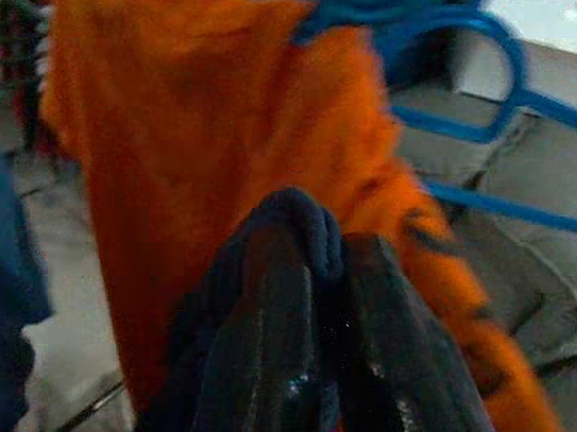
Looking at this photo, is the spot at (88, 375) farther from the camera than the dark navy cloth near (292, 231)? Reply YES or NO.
YES
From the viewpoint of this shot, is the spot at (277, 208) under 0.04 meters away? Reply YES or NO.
NO
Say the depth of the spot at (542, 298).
0.531 meters
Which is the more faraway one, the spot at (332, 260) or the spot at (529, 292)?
the spot at (529, 292)
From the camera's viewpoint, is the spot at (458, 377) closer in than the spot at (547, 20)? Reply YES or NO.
YES
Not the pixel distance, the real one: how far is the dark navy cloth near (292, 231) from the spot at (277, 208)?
0.013 meters
